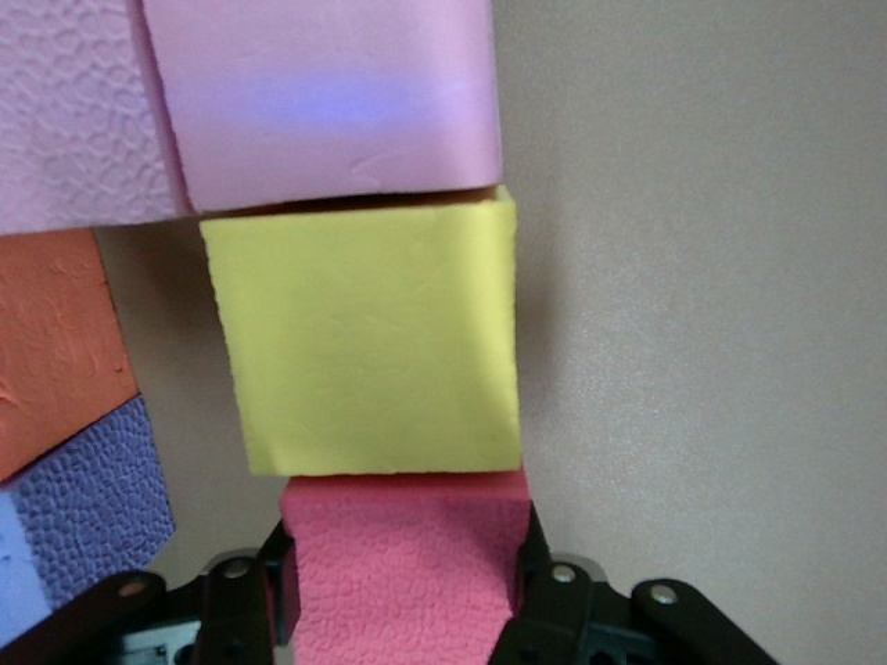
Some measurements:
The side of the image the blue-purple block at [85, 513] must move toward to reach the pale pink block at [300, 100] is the right.
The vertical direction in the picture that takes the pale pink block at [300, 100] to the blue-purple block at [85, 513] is down.
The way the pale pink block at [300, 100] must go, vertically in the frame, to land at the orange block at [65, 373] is down.
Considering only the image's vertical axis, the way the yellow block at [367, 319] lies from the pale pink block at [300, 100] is down.
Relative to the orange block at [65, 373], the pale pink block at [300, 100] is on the right in the image.
